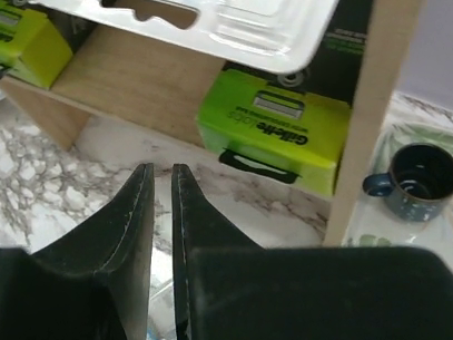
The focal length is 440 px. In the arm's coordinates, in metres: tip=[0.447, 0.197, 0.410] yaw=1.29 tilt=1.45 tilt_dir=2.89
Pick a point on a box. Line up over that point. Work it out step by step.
Box: pixel (278, 127)
Spot straight below the gripper: (251, 326)
Error right in the picture ≈ 0.046 m
Error up in the picture ≈ 0.085 m
Picture right, in the arm's axes = (cos(yaw), sin(yaw)) = (cos(1.29), sin(1.29)) = (0.277, 0.961)
Picture up, in the arm's axes = (-sin(yaw), cos(yaw)) = (-0.961, 0.277)
Move = error right × picture right + error up × picture up = 0.046 × (0.277, 0.961) + 0.085 × (-0.961, 0.277) = (-0.069, 0.068) m
New position = tip + move = (0.447, 0.197) + (-0.069, 0.068) = (0.378, 0.265) m
Length of the move = √((-0.069)² + 0.068²) = 0.097 m
Lined up before the move (within 0.02 m)? 0.097 ≥ 0.02, so no
